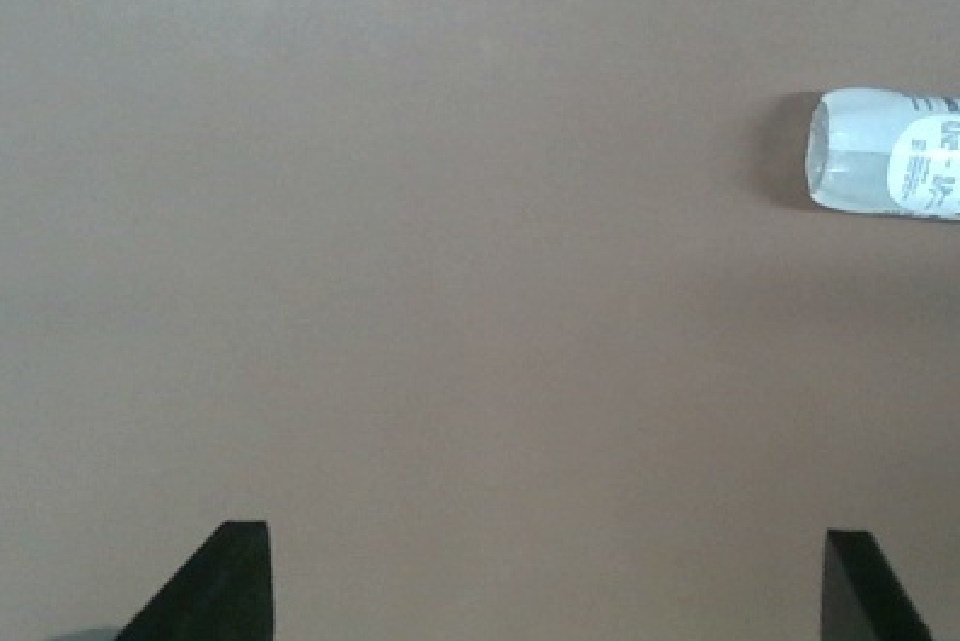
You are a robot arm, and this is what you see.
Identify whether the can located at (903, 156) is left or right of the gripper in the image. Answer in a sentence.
In this image, the can located at (903, 156) sits on the gripper's right.
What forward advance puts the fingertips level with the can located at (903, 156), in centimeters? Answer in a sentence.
The forward offset of the can located at (903, 156) from the gripper's fingertips along the approach axis is 38.1 cm.
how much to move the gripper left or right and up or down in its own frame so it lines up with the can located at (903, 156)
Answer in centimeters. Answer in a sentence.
The sideways and vertical offset from the gripper's axis to the can located at (903, 156) is 17.9 cm right and 7.0 cm up.
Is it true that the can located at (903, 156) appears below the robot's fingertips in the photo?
No.
